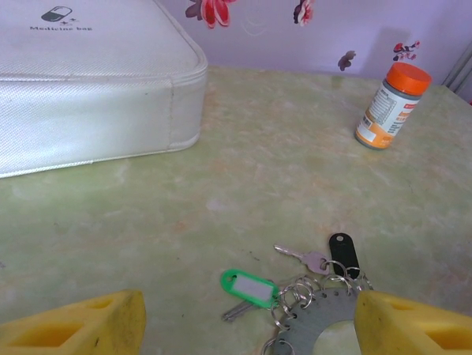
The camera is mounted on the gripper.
Query: From the camera's view, which side of the black tag near (x=342, y=251), left or right, is nearer to the gripper?
Result: left
Query: Suppose a caption reads 'the green-tagged key near (x=248, y=287) appears on the right side of the black tag near (x=342, y=251)'. Is the caption in error?
Result: yes
